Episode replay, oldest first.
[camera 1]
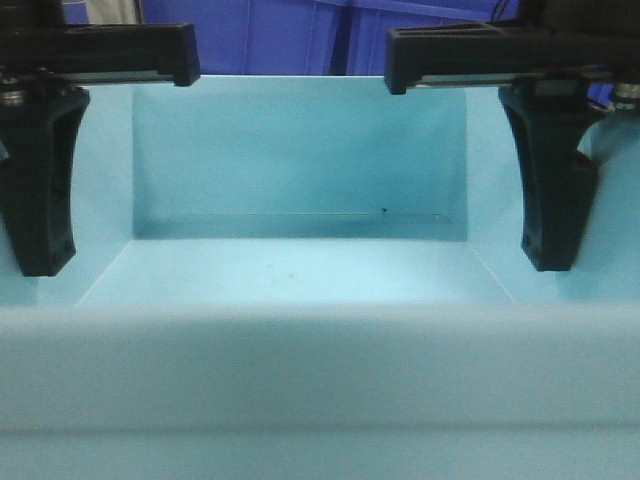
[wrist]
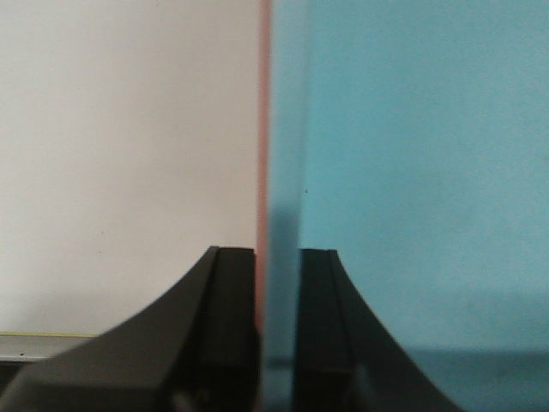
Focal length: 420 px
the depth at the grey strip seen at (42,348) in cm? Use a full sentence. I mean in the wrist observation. The grey strip seen at (42,348) appears at a camera distance of 26.8 centimetres.
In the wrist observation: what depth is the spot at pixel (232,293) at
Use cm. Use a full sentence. The range from the camera to the spot at pixel (232,293) is 9.2 centimetres.
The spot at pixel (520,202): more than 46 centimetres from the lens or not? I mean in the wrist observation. no
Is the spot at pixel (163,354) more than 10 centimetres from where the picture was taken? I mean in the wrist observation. no
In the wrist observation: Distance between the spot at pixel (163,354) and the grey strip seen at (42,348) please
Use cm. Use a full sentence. The spot at pixel (163,354) and the grey strip seen at (42,348) sit about 25.0 centimetres from each other.
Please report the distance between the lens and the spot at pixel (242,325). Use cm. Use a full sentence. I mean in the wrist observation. The camera depth at the spot at pixel (242,325) is 8.2 centimetres.
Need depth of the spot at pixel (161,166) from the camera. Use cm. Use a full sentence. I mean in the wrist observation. The range from the camera to the spot at pixel (161,166) is 24.8 centimetres.
